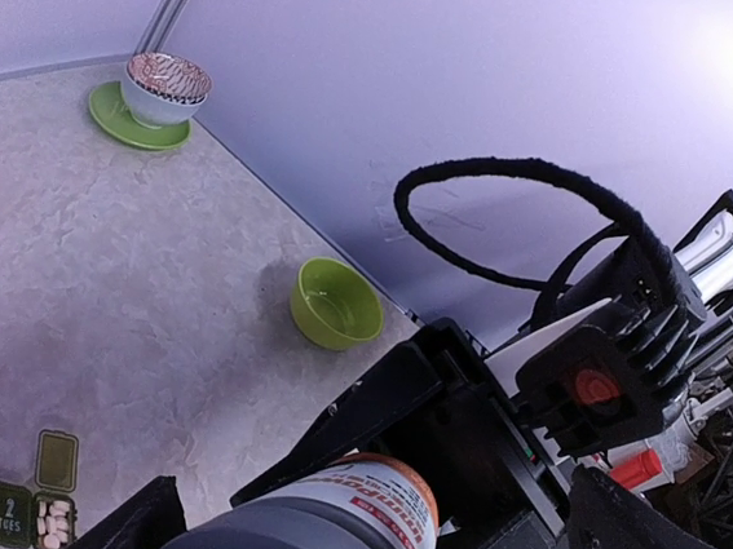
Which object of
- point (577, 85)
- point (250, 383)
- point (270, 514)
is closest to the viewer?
point (270, 514)

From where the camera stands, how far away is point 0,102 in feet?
1.285

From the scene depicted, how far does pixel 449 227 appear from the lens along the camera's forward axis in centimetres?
67.1

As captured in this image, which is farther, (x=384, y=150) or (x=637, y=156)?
(x=384, y=150)

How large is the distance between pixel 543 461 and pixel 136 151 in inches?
21.43

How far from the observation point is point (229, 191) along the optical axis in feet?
1.886

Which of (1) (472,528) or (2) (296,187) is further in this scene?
(2) (296,187)

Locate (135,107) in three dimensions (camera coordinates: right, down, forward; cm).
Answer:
(-28.9, -20.8, 49.5)

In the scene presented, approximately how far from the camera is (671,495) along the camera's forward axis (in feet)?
7.554

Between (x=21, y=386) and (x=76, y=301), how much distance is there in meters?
0.097

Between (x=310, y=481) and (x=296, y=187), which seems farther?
(x=296, y=187)

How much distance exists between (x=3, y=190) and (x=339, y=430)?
0.420 meters

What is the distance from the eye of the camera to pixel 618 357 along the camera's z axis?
93 millimetres

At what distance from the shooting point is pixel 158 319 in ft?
1.275

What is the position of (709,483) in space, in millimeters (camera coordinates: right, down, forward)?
(2757, 1685, 2677)

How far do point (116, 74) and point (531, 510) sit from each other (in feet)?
2.378

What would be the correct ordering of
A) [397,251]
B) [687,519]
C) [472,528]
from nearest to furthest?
[472,528]
[397,251]
[687,519]

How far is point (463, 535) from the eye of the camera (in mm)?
141

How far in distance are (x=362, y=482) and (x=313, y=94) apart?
63.6 centimetres

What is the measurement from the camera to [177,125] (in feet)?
1.856

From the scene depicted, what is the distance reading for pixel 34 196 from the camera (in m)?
0.366

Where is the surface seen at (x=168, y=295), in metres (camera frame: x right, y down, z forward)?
(-0.191, 0.020, 0.414)

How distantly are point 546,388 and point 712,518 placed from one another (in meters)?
3.917
